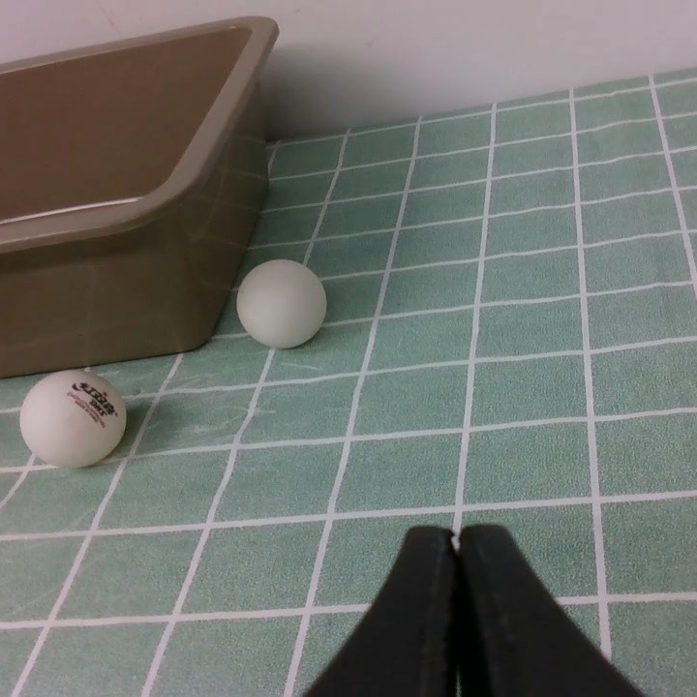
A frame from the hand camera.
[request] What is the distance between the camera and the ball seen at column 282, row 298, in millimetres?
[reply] It's roughly 380 millimetres from the lens.
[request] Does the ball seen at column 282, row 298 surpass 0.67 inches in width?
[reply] yep
